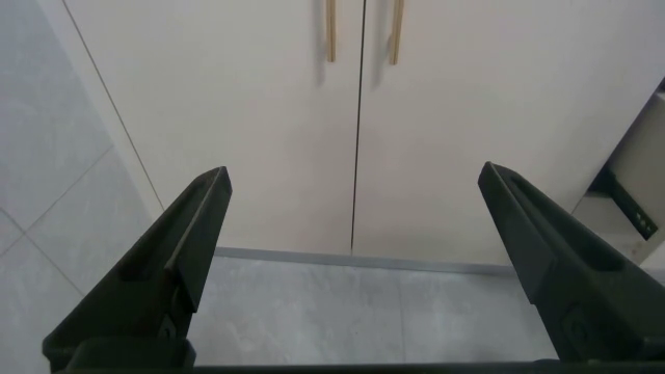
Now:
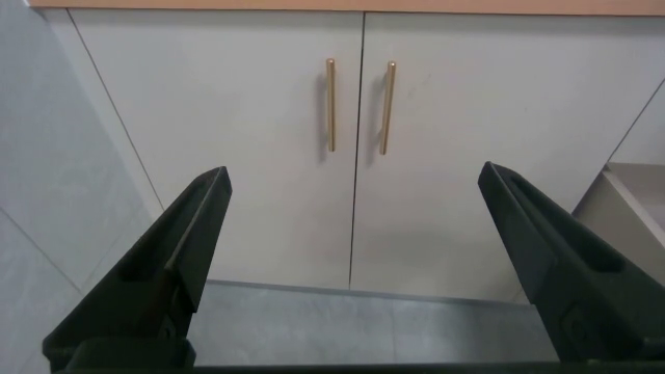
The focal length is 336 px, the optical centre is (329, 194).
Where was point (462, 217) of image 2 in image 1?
[484, 158]
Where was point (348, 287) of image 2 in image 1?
[350, 252]
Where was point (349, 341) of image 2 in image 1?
[351, 315]
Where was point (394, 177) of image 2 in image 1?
[405, 104]
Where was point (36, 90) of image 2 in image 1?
out of view
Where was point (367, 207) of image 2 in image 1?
[373, 146]
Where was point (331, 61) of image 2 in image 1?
out of view
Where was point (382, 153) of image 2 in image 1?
[392, 63]
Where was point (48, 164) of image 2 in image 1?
out of view
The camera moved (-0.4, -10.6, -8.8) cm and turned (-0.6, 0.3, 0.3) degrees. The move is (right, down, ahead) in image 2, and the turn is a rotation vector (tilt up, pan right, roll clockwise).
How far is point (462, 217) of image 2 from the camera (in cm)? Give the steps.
Same point in image 1: (484, 158)
Lens distortion: small
Corrected for the turn = (484, 158) rotated by (0.6, -0.3, -0.3) degrees = (482, 154)
Disparity in y = 154 - 217 = -63 px
Pixels from centre = 154 - 194 = -40 px
Depth = (focal length * move down - pixels from centre * move ahead) / disparity = (336 * (-10.6) - (-40) * (-8.8)) / (-63) = (-3561.6 - 352) / (-63) = -3913.6 / (-63) = 62.1 cm
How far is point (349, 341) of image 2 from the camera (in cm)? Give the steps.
Same point in image 1: (351, 315)
Lens distortion: small
Corrected for the turn = (351, 315) rotated by (0.6, -0.3, -0.3) degrees = (350, 311)
Disparity in y = 311 - 341 = -30 px
Pixels from centre = 311 - 194 = 117 px
Depth = (focal length * move down - pixels from centre * move ahead) / disparity = (336 * (-10.6) - 117 * (-8.8)) / (-30) = (-3561.6 - (-1029.6)) / (-30) = -2532 / (-30) = 84.4 cm
